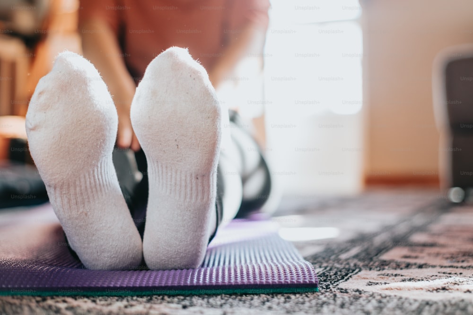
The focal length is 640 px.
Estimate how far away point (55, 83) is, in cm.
67.5
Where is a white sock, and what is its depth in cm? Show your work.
Position in the image: (178, 158)
Edges: (176, 47), (180, 268)
Apparent size = √((180 - 176)² + (268 - 47)²) = 221 px
True size ≈ 24.0 cm
Distance from the camera = focal length · true size / apparent size = 640 · 24.0 / 221 = 69.5 cm
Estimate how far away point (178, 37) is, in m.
0.905
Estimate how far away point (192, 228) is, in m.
0.705
